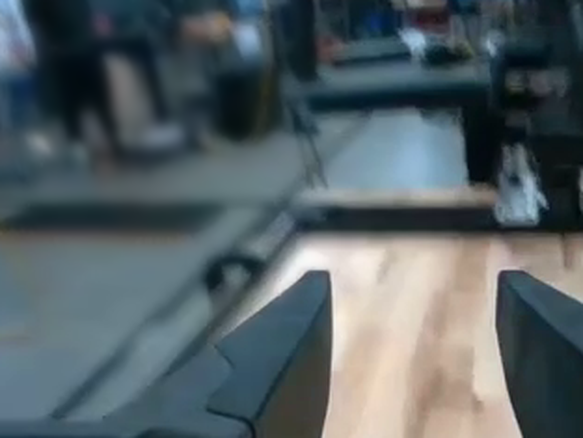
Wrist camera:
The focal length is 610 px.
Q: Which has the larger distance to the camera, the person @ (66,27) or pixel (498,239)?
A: The person @ (66,27).
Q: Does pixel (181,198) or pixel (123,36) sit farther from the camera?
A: Pixel (123,36), it's more distant.
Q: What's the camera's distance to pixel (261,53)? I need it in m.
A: Approximately 5.0 m.
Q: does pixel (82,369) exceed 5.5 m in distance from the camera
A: no
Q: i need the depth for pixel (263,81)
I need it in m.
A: 4.7 m from the camera.
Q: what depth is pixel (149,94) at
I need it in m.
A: 5.0 m or so.
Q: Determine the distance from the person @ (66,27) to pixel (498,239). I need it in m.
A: Around 4.4 m, point to point.
